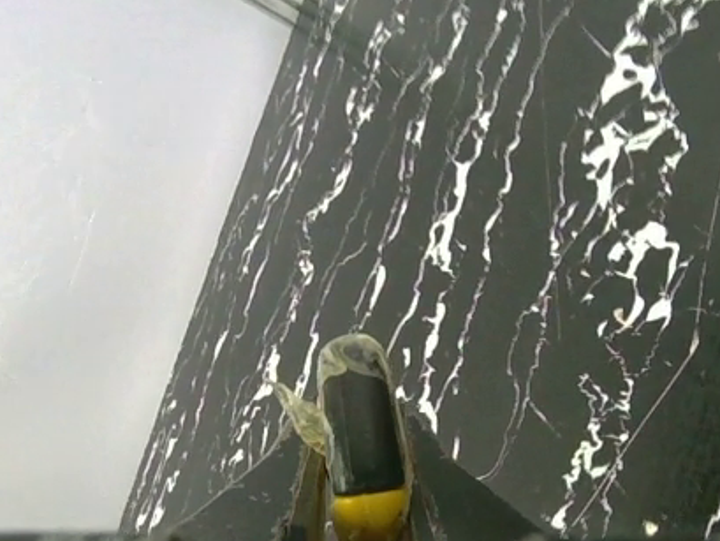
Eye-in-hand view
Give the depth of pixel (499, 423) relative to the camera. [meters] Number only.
0.283

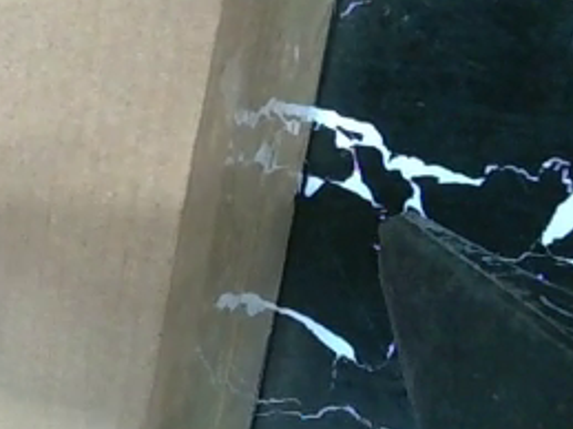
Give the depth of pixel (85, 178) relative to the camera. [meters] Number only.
0.136

